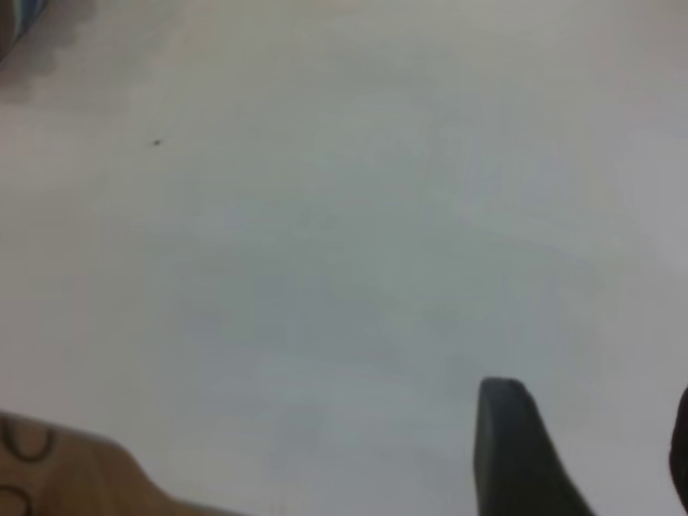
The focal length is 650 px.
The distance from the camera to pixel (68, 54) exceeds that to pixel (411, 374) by 162 mm.
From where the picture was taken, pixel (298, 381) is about 450 mm away.
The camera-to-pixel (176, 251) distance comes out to 504 mm.
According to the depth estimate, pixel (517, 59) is 606 mm from the camera.
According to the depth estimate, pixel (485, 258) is 499 mm from the camera.
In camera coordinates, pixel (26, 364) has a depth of 457 mm.
